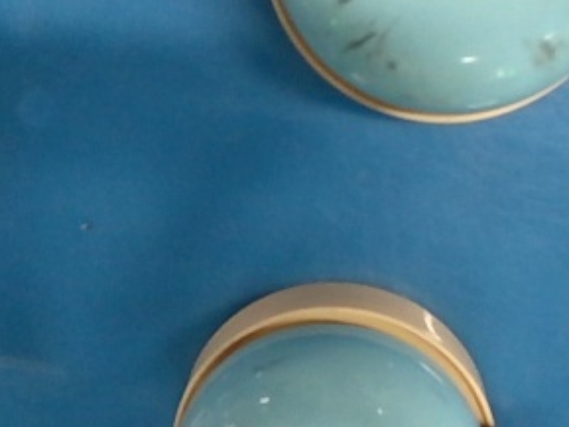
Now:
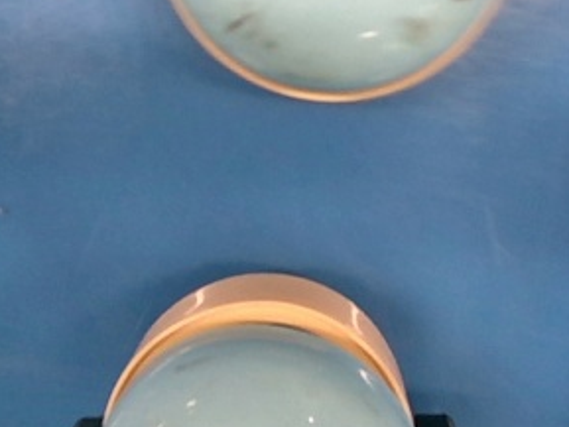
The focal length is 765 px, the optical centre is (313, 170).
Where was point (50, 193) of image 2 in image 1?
[134, 209]
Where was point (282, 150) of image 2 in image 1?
[376, 170]
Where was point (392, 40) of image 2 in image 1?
[519, 62]
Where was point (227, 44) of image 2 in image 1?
[340, 62]
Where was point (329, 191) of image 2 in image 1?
[423, 213]
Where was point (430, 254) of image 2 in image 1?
[524, 280]
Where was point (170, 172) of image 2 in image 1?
[259, 189]
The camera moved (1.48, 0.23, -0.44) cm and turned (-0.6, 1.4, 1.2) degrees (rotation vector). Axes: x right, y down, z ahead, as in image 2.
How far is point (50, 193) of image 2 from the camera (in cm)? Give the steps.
Same point in image 1: (134, 209)
Lens distortion: small
With the camera's turn undone = (134, 209) rotated by (0.6, -1.4, -1.2) degrees = (115, 205)
Disparity in x = 115 − 50 = 65 px
Pixels from centre = 115 − 313 = -198 px
Depth = (focal length × move right − pixels from centre × move ahead) / disparity = (765 × 1.48 − (-198) × (-0.44)) / 65 = (1132.2 − 87.12) / 65 = 1045.08 / 65 = 16.1 cm
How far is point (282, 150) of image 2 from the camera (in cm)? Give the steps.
Same point in image 1: (376, 170)
Lens distortion: small
With the camera's turn undone = (376, 170) rotated by (0.6, -1.4, -1.2) degrees = (357, 161)
Disparity in x = 357 − 282 = 75 px
Pixels from centre = 357 − 313 = 44 px
Depth = (focal length × move right − pixels from centre × move ahead) / disparity = (765 × 1.48 − 44 × (-0.44)) / 75 = (1132.2 − (-19.36)) / 75 = 1151.56 / 75 = 15.4 cm
